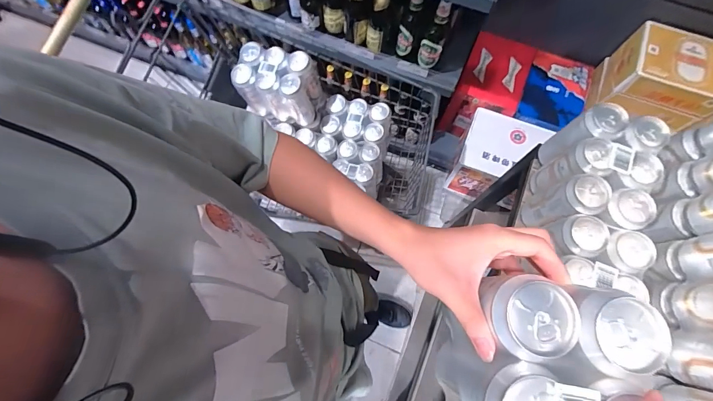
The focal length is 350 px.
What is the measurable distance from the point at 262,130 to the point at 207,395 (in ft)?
0.901

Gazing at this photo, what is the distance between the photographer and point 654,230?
55.1cm

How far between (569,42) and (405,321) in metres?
1.265

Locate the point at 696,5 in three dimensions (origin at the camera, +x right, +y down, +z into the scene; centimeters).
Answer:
(103.8, -59.4, 105.6)

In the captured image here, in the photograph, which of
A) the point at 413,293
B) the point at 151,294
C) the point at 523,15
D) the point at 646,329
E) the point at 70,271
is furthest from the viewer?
the point at 413,293

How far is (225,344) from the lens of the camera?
0.232 metres

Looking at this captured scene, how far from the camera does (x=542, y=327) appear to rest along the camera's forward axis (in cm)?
25.4

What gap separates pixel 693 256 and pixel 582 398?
1.232 feet

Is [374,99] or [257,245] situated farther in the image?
[374,99]

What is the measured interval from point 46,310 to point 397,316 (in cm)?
136.9

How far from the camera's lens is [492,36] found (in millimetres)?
1378

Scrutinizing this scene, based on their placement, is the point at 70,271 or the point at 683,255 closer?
the point at 70,271

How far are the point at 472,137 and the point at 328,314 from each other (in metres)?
1.080

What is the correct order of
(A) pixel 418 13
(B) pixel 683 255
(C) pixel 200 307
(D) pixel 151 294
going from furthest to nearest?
(A) pixel 418 13
(B) pixel 683 255
(C) pixel 200 307
(D) pixel 151 294

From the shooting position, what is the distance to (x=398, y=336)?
1.432m

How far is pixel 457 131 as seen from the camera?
61.24 inches

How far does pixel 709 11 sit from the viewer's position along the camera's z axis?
105.0 centimetres

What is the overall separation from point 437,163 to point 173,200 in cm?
145.9

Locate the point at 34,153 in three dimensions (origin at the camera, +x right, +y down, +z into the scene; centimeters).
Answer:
(-18.1, -2.6, 19.5)

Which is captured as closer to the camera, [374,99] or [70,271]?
[70,271]

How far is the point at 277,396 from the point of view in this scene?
28.6 centimetres

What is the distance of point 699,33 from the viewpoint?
1.121 metres

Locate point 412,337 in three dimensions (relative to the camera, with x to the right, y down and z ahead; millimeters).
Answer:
(217, 529, 1336)
